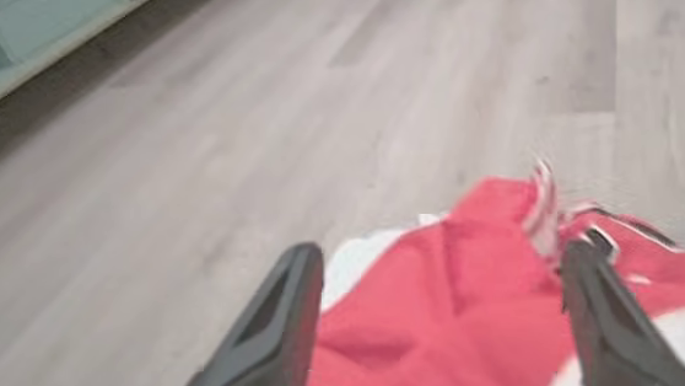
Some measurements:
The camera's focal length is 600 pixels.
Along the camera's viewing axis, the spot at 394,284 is 0.8 ft out.
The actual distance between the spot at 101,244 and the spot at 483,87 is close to 2.7 ft.
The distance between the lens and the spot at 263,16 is 7.0 ft.
